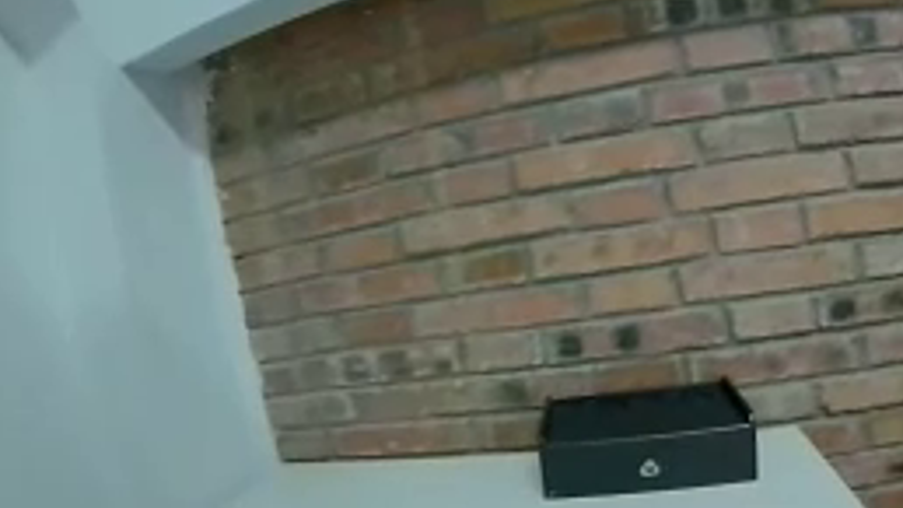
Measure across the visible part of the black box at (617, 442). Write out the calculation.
Physical size ≈ 24.1 cm
Edge pixels: (539, 451), (755, 428)
Apparent size = √((755 − 539)² + (451 − 428)²) = 217 px
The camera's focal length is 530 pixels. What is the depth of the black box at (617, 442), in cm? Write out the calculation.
Distance = focal length × physical size / apparent size = 530 × 24.1 / 217 = 58.9 cm
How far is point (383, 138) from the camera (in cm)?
72.0
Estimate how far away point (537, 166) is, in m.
0.67
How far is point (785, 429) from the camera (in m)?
0.63
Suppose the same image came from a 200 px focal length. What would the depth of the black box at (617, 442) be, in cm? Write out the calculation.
Distance = focal length × physical size / apparent size = 200 × 24.1 / 217 = 22.2 cm
